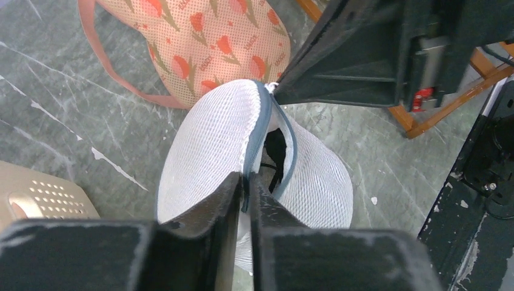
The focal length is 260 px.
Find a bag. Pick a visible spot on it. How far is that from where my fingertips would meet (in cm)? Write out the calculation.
Where the fingertips would meet: at (245, 178), depth ≈ 14.9 cm
Bag: at (218, 39), depth ≈ 33.5 cm
Forward = object depth - fingertip depth = 33.5 - 14.9 = 18.6 cm
Right of the fingertips ≈ -4.3 cm
Down from the fingertips ≈ -15.6 cm
Total distance = √(forward² + right² + down²) = √(18.6² + (-4.3)² + (-15.6)²) = 24.7 cm
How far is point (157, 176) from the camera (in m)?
0.35
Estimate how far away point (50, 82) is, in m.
0.38
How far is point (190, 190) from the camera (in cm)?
19.5
